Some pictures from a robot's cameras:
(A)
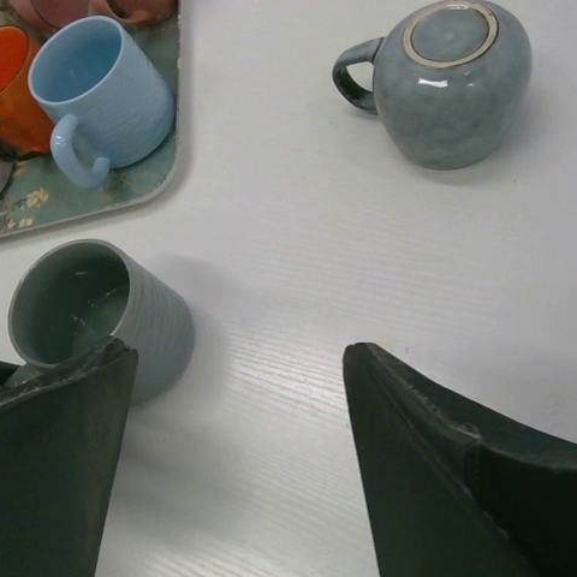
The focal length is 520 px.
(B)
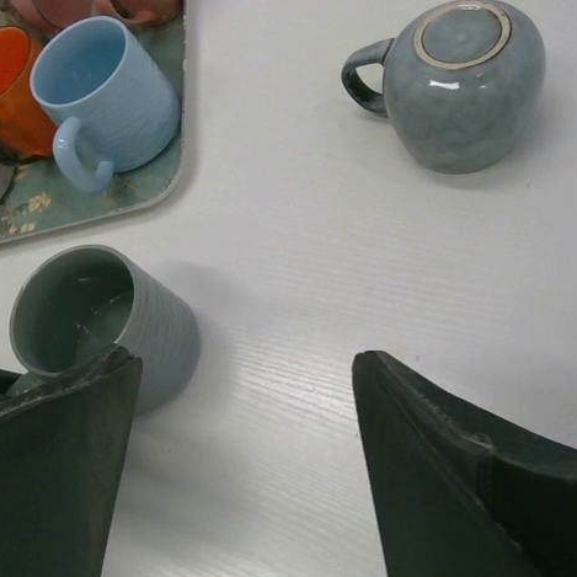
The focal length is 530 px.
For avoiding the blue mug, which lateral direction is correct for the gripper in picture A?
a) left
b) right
b)
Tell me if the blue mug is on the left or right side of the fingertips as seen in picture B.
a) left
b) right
a)
